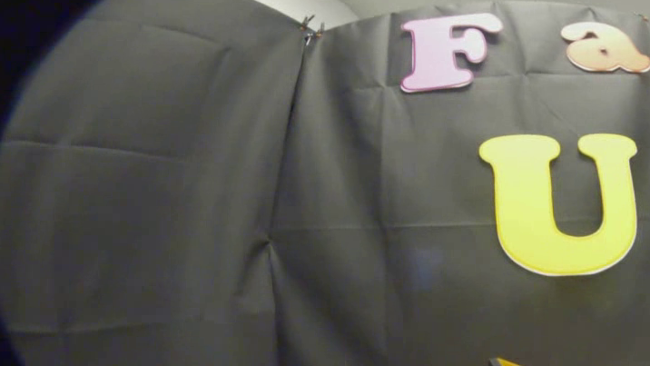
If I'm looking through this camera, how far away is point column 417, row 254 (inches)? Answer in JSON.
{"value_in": 23.0}
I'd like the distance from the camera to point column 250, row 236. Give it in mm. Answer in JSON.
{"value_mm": 710}
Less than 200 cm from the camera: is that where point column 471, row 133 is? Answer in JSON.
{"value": true}
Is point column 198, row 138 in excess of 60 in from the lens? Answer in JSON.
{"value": false}
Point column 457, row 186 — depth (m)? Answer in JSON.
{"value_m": 0.594}
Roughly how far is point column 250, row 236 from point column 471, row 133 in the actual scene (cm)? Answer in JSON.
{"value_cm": 61.2}
